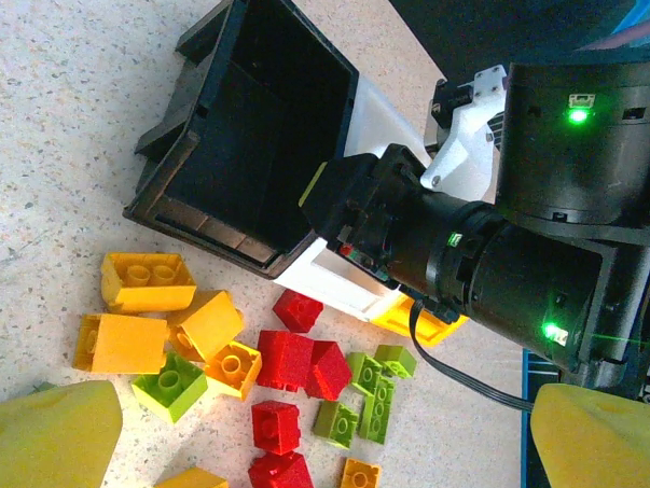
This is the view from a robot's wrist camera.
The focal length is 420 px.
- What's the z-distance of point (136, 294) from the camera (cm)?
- ~23.5 cm
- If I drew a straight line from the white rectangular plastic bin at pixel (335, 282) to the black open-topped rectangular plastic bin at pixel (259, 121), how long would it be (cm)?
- ~15.3 cm
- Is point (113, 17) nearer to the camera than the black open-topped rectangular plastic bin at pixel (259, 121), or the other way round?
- point (113, 17)
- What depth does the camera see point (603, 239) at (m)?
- ~0.153 m
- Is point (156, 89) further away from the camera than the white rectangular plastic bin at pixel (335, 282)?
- no
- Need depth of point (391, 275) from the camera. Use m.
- ~0.239 m
